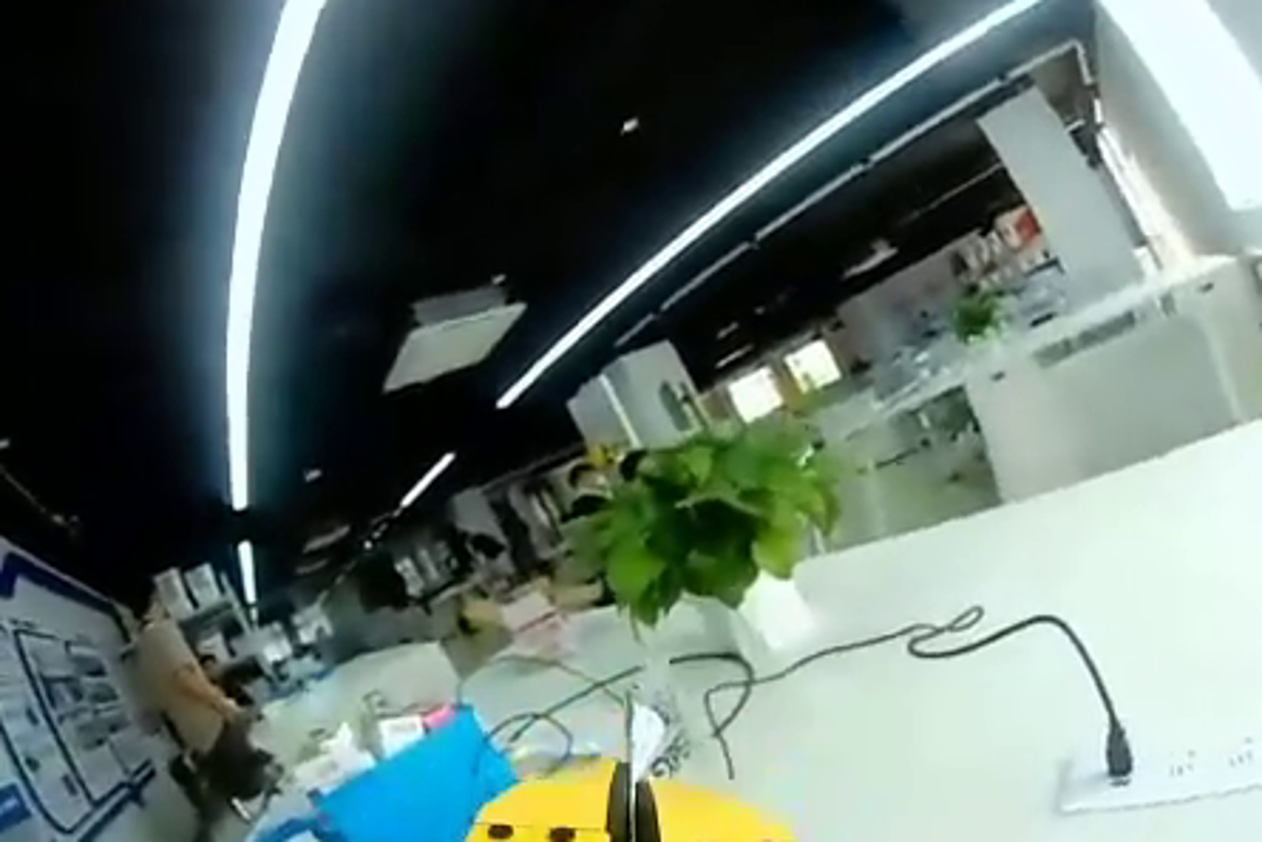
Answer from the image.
**Question:** Could you tell me the width of the green plant @ (721, 506), in cm?
**Answer:** 19.5 centimeters

**Question:** What's the overall length of the green plant @ (721, 506), in cm?
**Answer:** 31.6 centimeters

